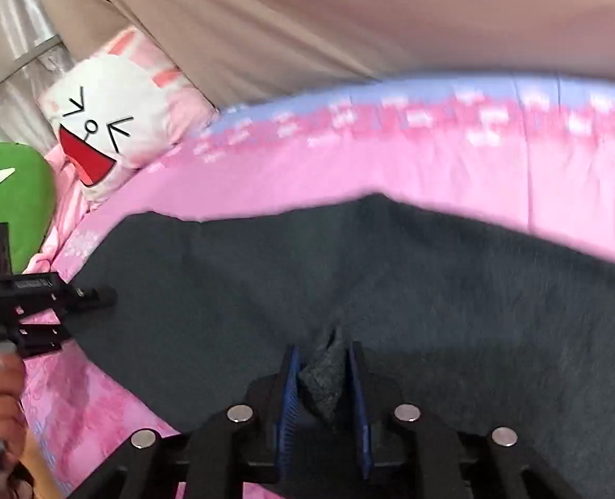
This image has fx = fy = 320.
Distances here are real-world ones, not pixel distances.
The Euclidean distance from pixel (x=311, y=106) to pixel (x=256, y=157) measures 15.4 cm.
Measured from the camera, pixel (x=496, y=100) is 32.5 cm away.
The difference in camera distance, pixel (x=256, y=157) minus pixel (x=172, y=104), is -18.6 cm.
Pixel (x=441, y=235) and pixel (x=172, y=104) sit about 64.0 cm from each other.
